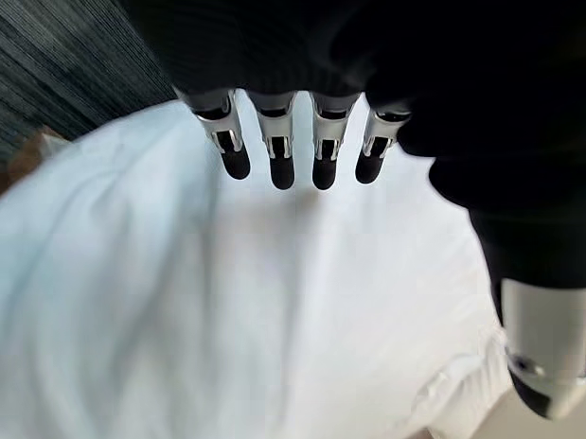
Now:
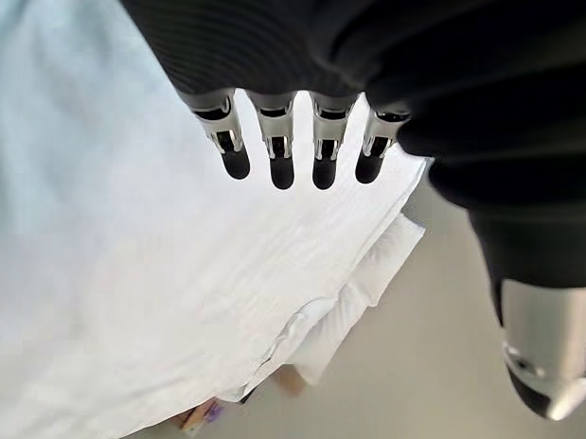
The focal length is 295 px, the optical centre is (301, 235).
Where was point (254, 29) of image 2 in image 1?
on the gripper
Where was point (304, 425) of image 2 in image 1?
out of view
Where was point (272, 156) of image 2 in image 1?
on the gripper
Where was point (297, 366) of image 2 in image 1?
[433, 434]
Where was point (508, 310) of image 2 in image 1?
on the gripper
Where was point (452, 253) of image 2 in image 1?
out of view
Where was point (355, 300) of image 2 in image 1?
hidden
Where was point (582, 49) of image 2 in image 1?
on the gripper
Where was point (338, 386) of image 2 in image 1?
out of view
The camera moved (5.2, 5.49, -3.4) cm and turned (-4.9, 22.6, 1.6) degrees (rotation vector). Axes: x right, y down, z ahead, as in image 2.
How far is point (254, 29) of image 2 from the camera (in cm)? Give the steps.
Same point in image 1: it moves with the camera, so can't triangulate
Depth by eye ≈ 6.0 cm
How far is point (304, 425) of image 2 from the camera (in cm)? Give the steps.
Same point in image 1: out of view, so can't triangulate
Depth by eye ≈ 126.7 cm
